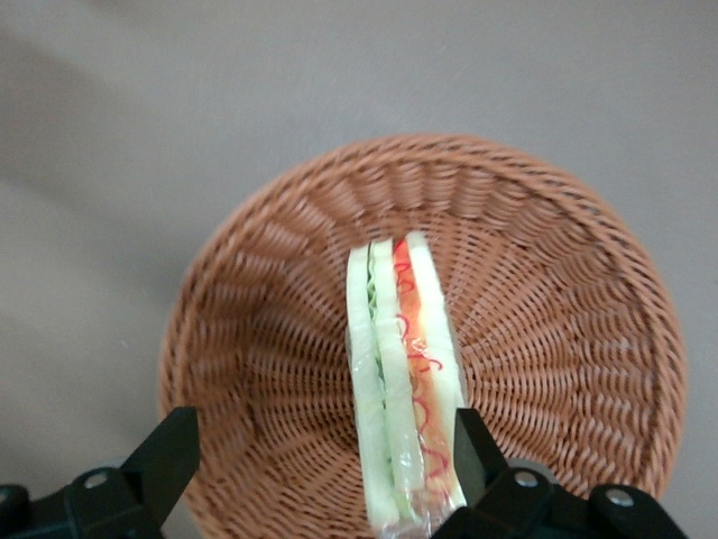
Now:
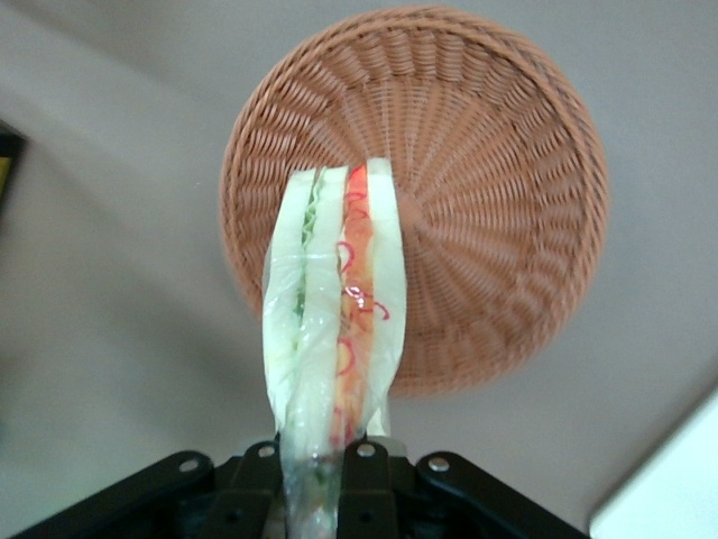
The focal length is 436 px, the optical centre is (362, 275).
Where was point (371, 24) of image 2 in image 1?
[377, 156]
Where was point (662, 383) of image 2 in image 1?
out of view
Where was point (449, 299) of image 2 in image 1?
hidden
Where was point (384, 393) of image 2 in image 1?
moved
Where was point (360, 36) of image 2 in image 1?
[361, 169]
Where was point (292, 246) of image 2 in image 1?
moved
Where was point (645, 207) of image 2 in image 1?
[691, 353]
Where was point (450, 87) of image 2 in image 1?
[466, 225]
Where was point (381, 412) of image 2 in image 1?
moved
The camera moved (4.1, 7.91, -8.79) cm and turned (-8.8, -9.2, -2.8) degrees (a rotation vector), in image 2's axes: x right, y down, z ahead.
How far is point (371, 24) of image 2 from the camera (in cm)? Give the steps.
Same point in image 1: (377, 156)
Lens distortion: small
Without the rotation = (377, 156) rotated by (8.8, 9.2, 2.8) degrees = (459, 80)
Disparity in x = 459 - 371 = 88 px
Pixels from centre = 459 - 362 = 97 px
Depth = (focal length * move right - pixels from centre * move ahead) / disparity = (436 * 4.1 - 97 * (-8.79)) / 88 = (1787.6 - (-852.63)) / 88 = 2640.23 / 88 = 30.0 cm
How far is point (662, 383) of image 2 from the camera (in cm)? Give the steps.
Same point in image 1: out of view, so can't triangulate
Estimated depth ~ 38.5 cm
